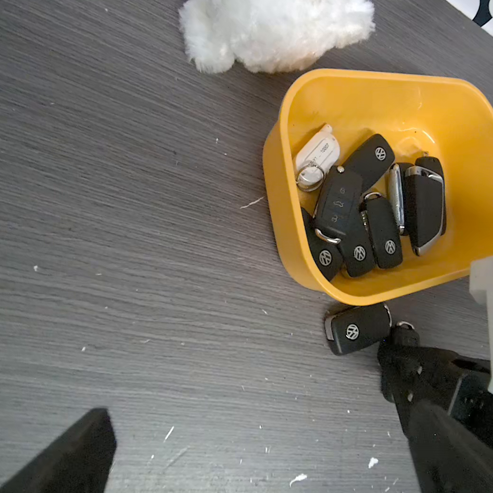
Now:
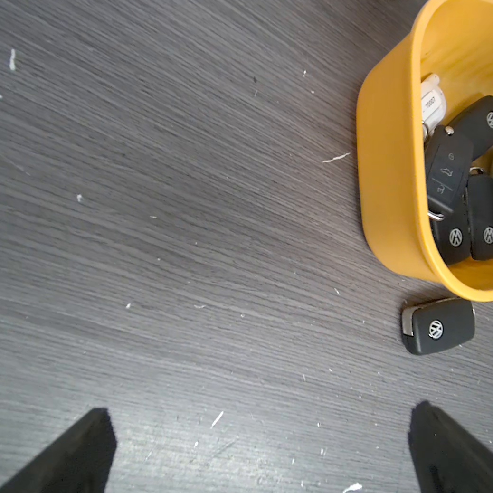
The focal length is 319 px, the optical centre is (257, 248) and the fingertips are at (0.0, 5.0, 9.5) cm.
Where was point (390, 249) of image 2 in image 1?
[299, 273]
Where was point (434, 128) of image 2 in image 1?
[329, 168]
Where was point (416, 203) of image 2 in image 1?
[299, 241]
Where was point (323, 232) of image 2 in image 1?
[247, 264]
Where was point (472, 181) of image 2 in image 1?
[370, 205]
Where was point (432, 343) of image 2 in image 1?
[350, 344]
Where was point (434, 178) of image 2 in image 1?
[329, 210]
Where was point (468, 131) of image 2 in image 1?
[357, 167]
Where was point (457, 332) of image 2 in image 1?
[372, 331]
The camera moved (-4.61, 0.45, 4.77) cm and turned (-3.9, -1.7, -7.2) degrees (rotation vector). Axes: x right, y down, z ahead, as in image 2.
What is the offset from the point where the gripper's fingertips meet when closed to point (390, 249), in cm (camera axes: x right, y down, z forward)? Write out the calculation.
Match in image 1: (299, 273)
Lens distortion: small
Corrected for the turn = (299, 273) rotated by (3.9, 1.7, 7.2) degrees = (306, 257)
Shift in x = 306 - 390 = -84 px
Pixels from centre = 306 - 257 = 49 px
Depth = (focal length · move right - pixels from centre · move ahead) / shift = (319 · (-4.61) - 49 · 4.77) / (-84) = (-1470.59 - 233.73) / (-84) = -1704.32 / (-84) = 20.3 cm
Right of the camera = (x - centre x) · depth / focal length = (390 - 257) · 20.3 / 319 = 8.5 cm
Down from the camera = (y - centre y) · depth / focal length = (249 - 248) · 20.3 / 319 = 0.1 cm
From the fingertips = (right, down, depth) - fingertips = (8.5, 0.1, 20.3) - (0.0, 5.0, 9.5) = (8.5, -4.9, 10.8) cm
Between the fingers? no
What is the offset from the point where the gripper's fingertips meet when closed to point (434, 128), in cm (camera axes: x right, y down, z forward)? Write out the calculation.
Match in image 1: (329, 168)
Lens distortion: small
Corrected for the turn = (329, 168) rotated by (3.9, 1.7, 7.2) degrees = (352, 154)
Shift in x = 352 - 434 = -82 px
Pixels from centre = 352 - 257 = 95 px
Depth = (focal length · move right - pixels from centre · move ahead) / shift = (319 · (-4.61) - 95 · 4.77) / (-82) = (-1470.59 - 453.15) / (-82) = -1923.74 / (-82) = 23.5 cm
Right of the camera ≈ 13.1 cm
Down from the camera ≈ -8.2 cm
From the fingertips = (right, down, depth) - fingertips = (13.1, -8.2, 23.5) - (0.0, 5.0, 9.5) = (13.1, -13.2, 14.0) cm
Between the fingers? no
